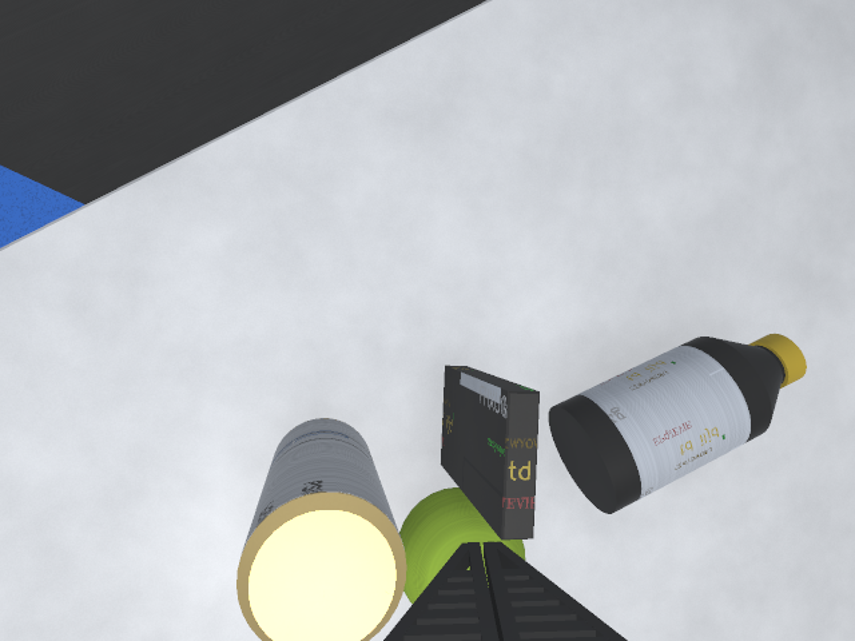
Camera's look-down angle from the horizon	79 deg
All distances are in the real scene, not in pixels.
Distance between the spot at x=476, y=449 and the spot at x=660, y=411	10.1 centimeters
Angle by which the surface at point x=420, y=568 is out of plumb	40 deg
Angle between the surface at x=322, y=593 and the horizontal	0 deg
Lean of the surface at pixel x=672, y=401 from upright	56 deg
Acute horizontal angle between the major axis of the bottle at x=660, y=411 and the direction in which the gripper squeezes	20 deg
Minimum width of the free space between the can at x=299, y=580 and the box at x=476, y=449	4.0 centimeters
